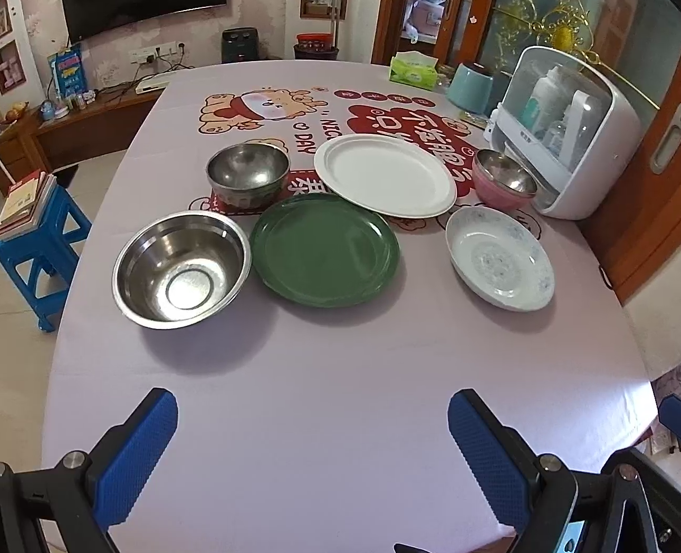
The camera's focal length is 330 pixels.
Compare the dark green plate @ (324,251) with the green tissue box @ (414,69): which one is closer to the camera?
The dark green plate.

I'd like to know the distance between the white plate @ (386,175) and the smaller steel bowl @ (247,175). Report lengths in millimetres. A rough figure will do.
221mm.

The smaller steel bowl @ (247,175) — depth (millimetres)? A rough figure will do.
419mm.

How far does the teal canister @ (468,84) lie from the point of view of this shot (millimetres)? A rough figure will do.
715mm.

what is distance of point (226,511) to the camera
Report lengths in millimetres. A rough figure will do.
215mm.

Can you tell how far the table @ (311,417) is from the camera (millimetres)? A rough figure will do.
281mm.

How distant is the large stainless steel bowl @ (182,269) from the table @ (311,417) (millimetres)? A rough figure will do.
228mm.

